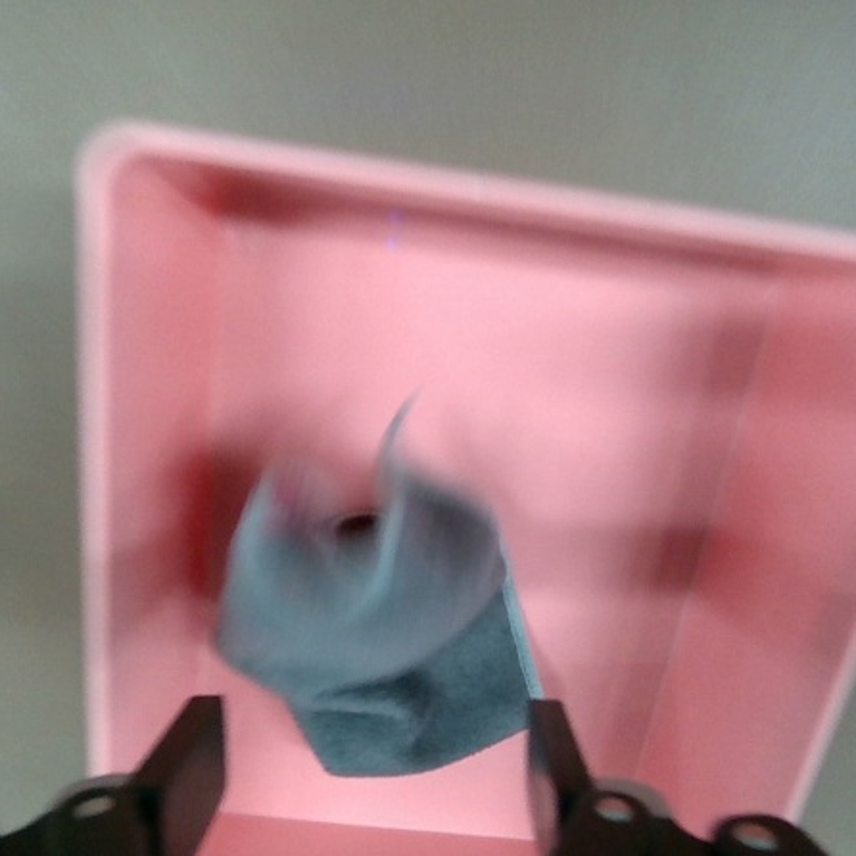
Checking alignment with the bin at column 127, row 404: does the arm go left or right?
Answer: left
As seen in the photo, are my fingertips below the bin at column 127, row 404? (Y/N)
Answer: Y
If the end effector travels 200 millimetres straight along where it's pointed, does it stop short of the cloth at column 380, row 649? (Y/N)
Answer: N
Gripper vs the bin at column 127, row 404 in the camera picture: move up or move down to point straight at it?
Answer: up
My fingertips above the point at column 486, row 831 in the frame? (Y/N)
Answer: Y
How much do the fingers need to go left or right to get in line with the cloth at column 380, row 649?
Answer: left 6 millimetres
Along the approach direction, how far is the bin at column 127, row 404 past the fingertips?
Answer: 65 millimetres
